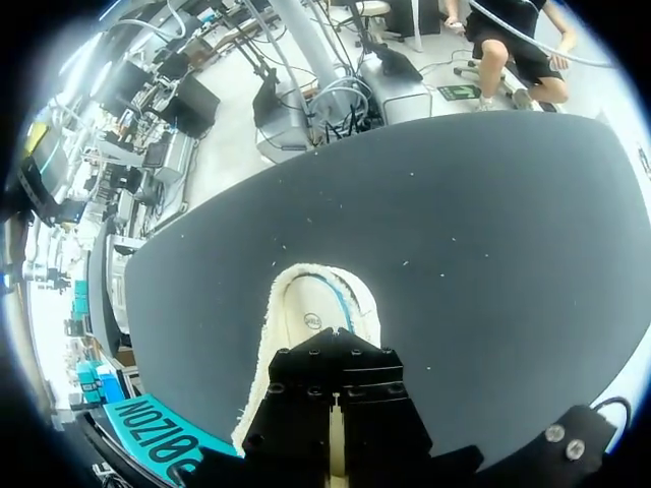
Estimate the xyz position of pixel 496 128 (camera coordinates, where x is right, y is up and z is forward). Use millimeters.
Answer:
(172, 129, 147)

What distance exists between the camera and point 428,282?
155mm

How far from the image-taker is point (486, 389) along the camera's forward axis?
122 millimetres

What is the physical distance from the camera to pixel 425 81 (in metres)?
0.944

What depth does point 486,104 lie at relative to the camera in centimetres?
70.3

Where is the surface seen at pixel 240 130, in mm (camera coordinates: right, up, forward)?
(-676, 891, 1301)

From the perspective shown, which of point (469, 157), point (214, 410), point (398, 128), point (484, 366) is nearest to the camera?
point (484, 366)

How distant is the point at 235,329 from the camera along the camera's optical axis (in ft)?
0.681

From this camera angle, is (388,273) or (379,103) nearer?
(388,273)

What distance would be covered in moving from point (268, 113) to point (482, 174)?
0.934 meters

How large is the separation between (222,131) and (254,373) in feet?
5.971

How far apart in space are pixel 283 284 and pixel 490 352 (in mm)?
176

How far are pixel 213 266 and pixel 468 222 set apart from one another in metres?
0.271

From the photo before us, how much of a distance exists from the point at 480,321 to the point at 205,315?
0.957ft

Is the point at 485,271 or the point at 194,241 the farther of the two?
the point at 194,241

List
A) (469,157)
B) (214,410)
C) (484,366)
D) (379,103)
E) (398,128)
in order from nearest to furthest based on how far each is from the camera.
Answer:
(484,366), (469,157), (398,128), (214,410), (379,103)

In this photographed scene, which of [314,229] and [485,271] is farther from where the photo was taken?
[314,229]

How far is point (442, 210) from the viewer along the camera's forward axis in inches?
6.25

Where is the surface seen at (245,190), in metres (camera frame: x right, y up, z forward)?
(-0.101, 0.071, 0.229)

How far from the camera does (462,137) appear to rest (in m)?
0.159

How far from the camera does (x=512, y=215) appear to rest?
0.450ft

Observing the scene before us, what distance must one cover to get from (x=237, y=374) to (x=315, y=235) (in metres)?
0.182

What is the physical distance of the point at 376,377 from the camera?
7.1 centimetres
